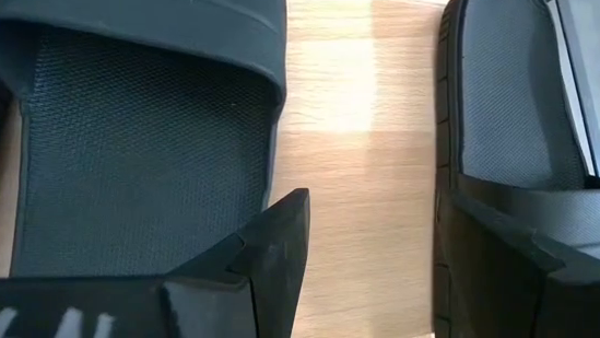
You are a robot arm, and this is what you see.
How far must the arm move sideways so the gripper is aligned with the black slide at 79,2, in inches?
left 3.5 in
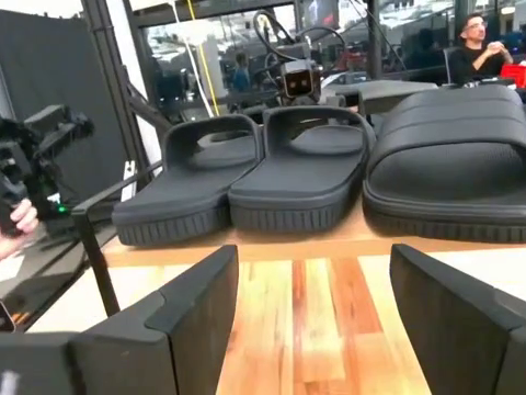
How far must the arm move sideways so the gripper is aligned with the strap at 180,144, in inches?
left 4.3 in
